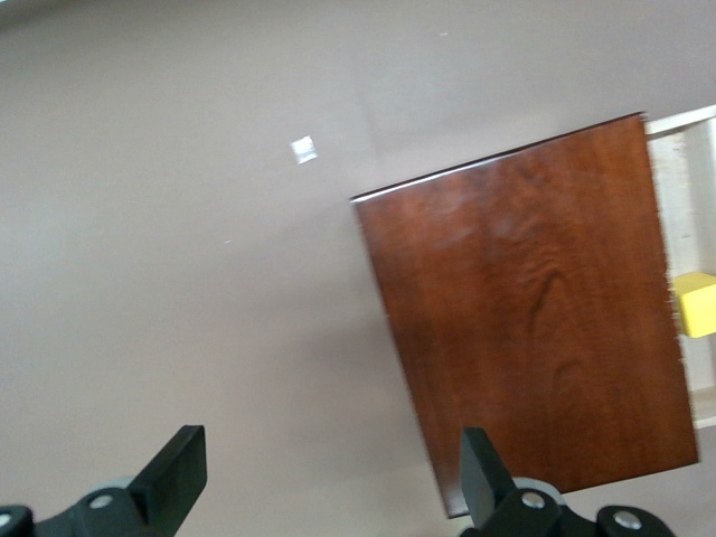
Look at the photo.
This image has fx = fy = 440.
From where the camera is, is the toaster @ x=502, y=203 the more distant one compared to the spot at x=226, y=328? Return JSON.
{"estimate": null}
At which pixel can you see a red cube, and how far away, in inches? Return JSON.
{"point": null, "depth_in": null}
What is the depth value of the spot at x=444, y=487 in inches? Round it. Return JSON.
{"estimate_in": 17}
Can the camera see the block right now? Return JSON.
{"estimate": true}
